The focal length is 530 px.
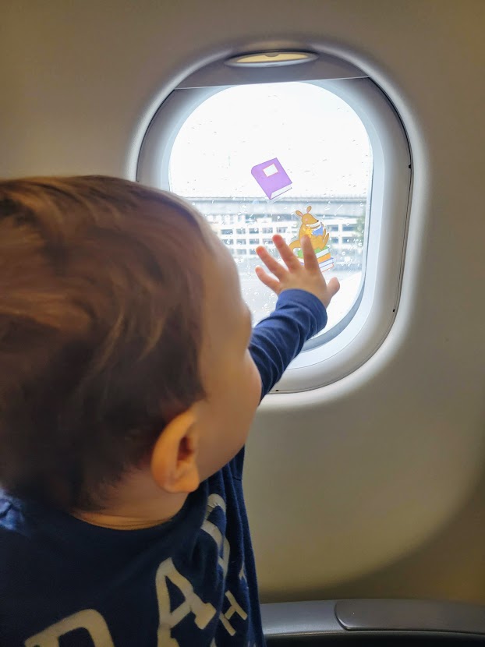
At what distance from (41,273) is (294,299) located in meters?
0.43

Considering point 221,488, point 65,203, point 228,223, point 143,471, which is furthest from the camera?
point 228,223

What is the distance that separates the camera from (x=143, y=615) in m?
0.52

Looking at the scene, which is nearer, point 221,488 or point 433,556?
point 221,488

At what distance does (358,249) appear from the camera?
93cm

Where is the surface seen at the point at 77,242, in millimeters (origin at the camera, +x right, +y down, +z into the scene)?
(-118, -58, 383)

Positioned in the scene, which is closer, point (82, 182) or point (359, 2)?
point (82, 182)

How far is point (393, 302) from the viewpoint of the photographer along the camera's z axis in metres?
0.86

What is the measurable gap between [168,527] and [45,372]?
25 cm

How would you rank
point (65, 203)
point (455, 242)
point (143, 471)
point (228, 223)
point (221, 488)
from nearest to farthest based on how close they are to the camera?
point (65, 203), point (143, 471), point (221, 488), point (455, 242), point (228, 223)

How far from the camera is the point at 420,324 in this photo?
2.73 ft

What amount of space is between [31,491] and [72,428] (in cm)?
10

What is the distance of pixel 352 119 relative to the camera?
2.75 ft

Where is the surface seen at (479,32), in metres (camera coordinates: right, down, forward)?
(0.31, -0.38, 0.69)

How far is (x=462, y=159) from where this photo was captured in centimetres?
74

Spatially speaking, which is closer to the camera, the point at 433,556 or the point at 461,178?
the point at 461,178

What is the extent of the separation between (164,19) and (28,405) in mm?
544

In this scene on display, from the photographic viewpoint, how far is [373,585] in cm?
100

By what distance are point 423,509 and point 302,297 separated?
18.9 inches

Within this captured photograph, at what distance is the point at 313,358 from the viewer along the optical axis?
37.1 inches

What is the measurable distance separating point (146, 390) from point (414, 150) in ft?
1.85

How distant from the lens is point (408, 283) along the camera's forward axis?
0.82m

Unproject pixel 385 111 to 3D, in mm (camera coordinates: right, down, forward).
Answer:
(208, -309, 775)
